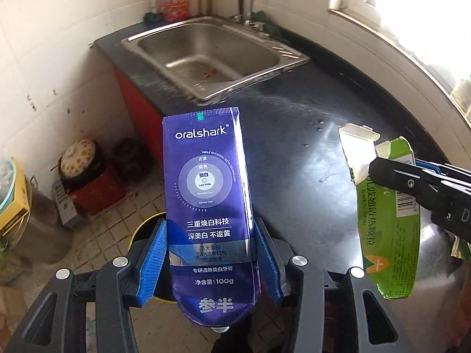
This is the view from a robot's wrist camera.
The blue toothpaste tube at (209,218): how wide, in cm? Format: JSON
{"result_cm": 4.9}
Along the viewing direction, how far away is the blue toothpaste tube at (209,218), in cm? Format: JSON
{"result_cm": 11.2}
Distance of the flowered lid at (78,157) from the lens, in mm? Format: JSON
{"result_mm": 824}
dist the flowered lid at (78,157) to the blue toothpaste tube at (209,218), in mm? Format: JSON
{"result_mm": 950}
